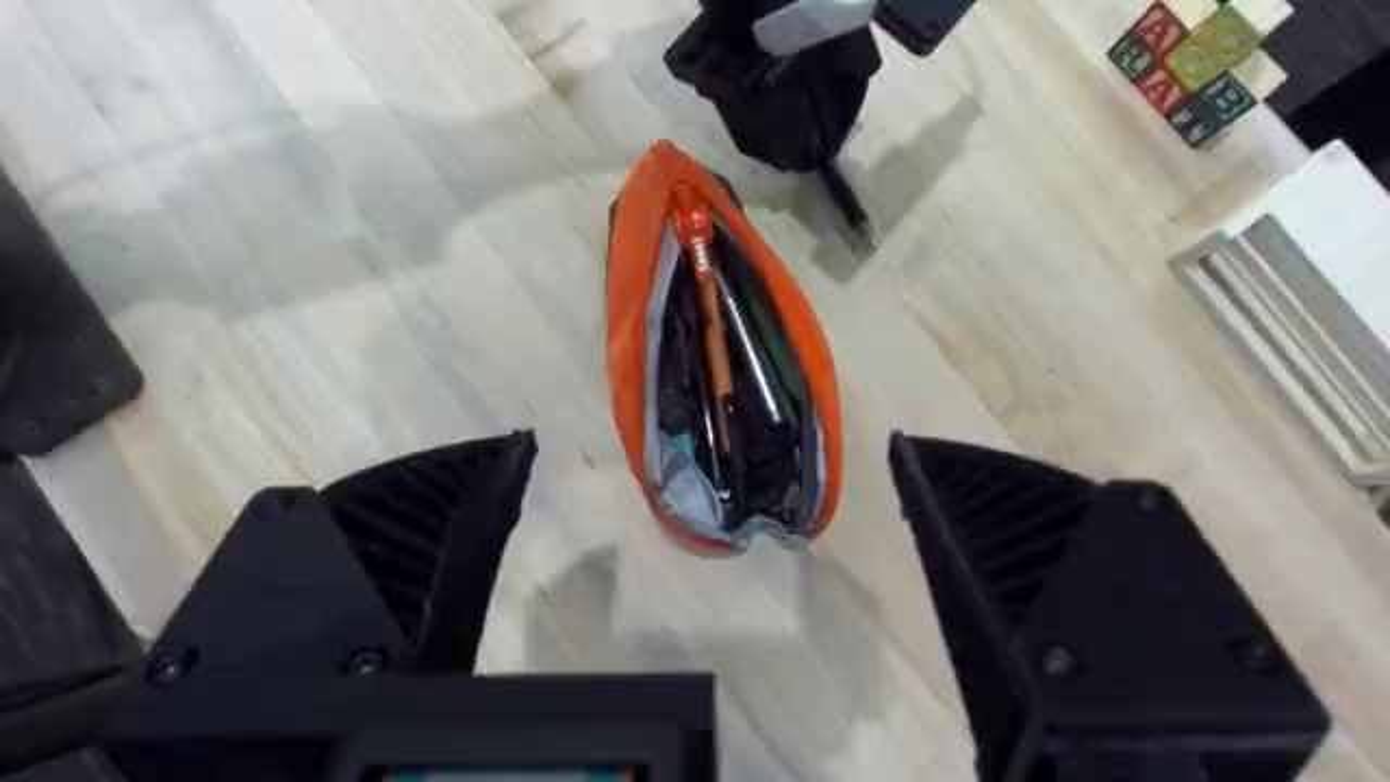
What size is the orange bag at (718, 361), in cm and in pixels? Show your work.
Actual size: about 20.7 cm
Endpoints: (684, 155), (748, 541)
Size in the image = sqrt((748 - 684)^2 + (541 - 155)^2) = 391 px
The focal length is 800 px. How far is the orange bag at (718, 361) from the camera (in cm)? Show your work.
Depth = focal length * actual size / size in the image = 800 * 20.7 / 391 = 42.4 cm
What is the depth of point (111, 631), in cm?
122.1
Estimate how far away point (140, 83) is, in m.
0.477
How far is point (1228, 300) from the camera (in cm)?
51.0
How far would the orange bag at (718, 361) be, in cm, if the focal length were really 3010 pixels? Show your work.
Depth = focal length * actual size / size in the image = 3010 * 20.7 / 391 = 159.4 cm
